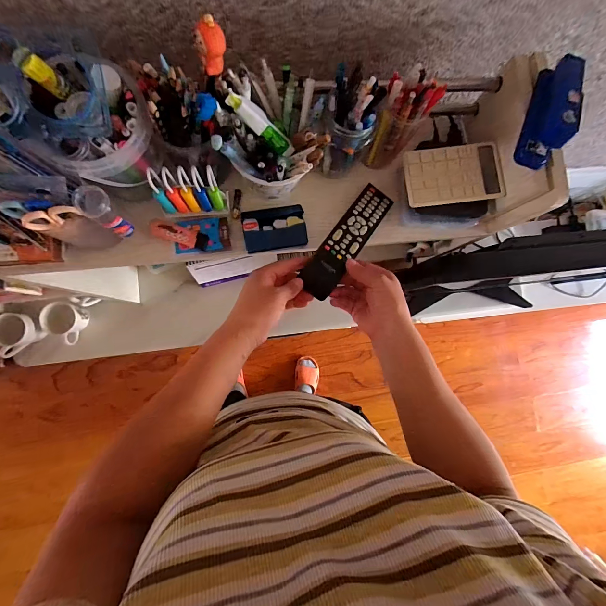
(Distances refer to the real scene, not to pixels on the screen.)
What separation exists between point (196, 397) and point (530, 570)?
29.3 cm

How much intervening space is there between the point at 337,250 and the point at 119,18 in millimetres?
367

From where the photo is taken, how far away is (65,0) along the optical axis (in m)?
0.323

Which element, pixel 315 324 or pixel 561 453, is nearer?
pixel 315 324

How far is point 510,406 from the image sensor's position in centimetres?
153.9

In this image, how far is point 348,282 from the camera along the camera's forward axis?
0.459 metres

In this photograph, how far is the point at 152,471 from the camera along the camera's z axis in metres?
0.283

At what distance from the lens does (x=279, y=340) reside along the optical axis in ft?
4.591

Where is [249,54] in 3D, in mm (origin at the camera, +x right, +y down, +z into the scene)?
(-70, -328, 402)

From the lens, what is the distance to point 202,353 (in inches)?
13.58

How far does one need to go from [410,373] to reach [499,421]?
149.3 cm

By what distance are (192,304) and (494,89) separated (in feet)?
2.787

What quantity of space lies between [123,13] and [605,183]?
4.719 ft

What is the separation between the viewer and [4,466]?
4.535 feet

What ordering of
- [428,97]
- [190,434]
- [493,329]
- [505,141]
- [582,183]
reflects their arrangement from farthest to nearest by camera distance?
1. [493,329]
2. [582,183]
3. [505,141]
4. [428,97]
5. [190,434]

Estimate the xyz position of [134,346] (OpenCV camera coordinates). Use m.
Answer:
(-0.513, 0.131, 0.930)

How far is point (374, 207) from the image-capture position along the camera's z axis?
45.9cm

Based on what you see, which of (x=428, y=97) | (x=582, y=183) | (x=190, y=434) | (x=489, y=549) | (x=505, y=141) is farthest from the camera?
(x=582, y=183)

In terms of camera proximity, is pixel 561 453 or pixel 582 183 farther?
pixel 561 453

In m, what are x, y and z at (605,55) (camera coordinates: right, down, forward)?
(0.474, -0.387, 0.478)

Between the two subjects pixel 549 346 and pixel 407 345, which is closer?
pixel 407 345

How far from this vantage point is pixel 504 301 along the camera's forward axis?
1.051 metres

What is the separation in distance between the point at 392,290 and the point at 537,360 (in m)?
1.603
